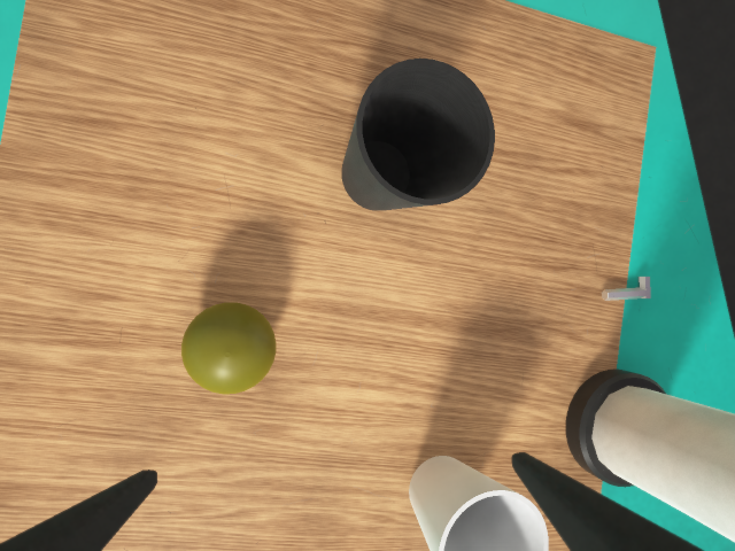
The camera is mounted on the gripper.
Question: How much extra depth does the hex key seen at column 629, row 292 have over the ball seen at column 229, row 348? Tell me briefly.
Answer: 0.12 m behind.

Question: How much extra depth does the surface at column 544, row 452 have over the cup seen at column 418, row 138? Tell me briefly.
Answer: 0.06 m behind.

Question: How much extra depth does the surface at column 713, row 25 have over the surface at column 550, row 39? Tell me briefly.
Answer: 1.18 m behind.

Question: How much extra depth does the surface at column 603, row 235 have over the surface at column 476, row 90? Tell me briefly.
Answer: 0.14 m behind.

Question: What depth would a depth sensor at the camera report for the surface at column 443, row 251? Tell me briefly.
Answer: 0.36 m.

Question: Is the surface at column 478, row 496 at less than 0.2 m from the camera? True or false?
Answer: false

